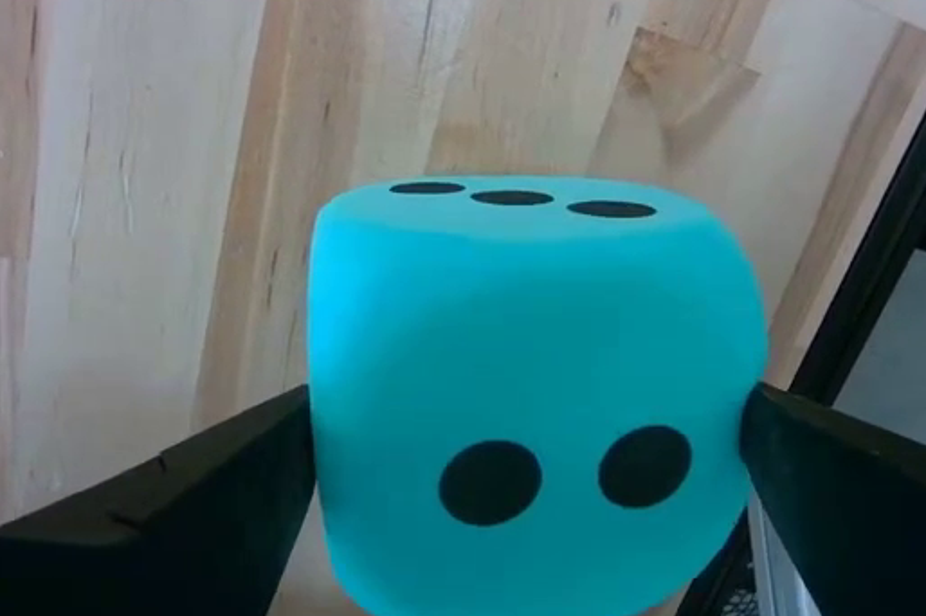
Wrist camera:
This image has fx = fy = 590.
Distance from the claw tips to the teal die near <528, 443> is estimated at 0.016 m.
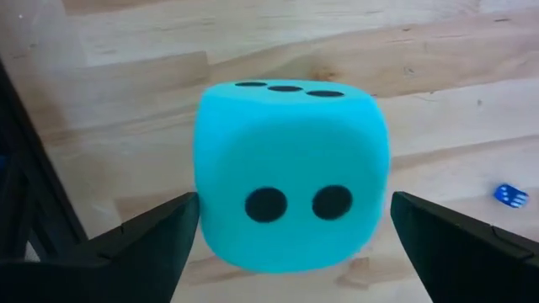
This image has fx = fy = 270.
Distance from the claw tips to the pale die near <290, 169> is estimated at 0.021 m.
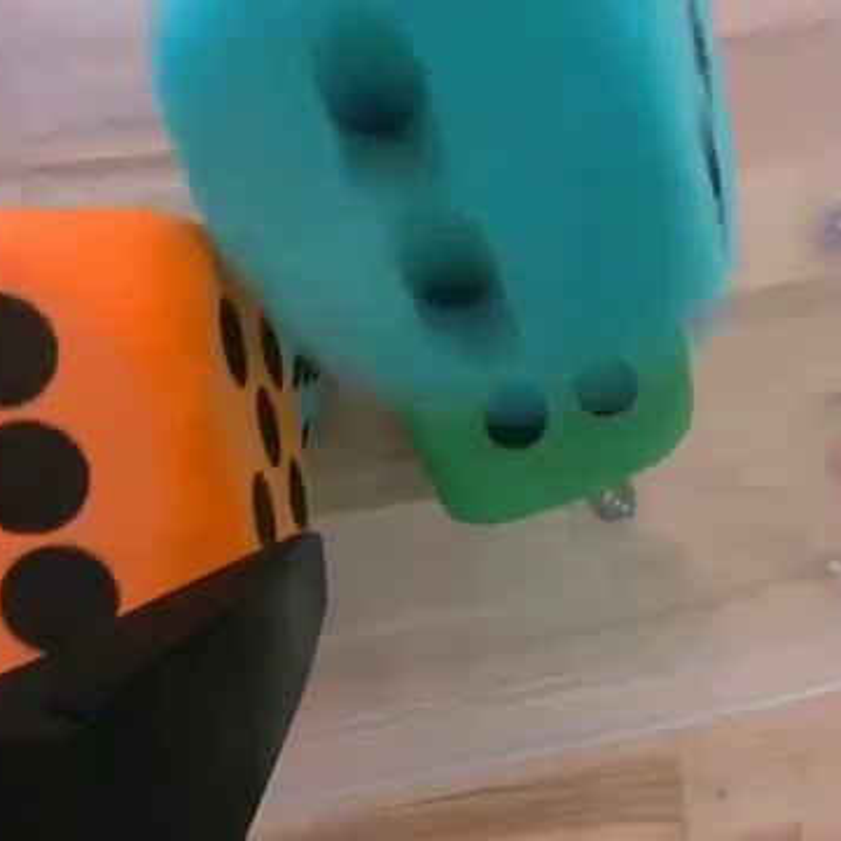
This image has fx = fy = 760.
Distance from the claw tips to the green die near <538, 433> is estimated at 0.095 m.
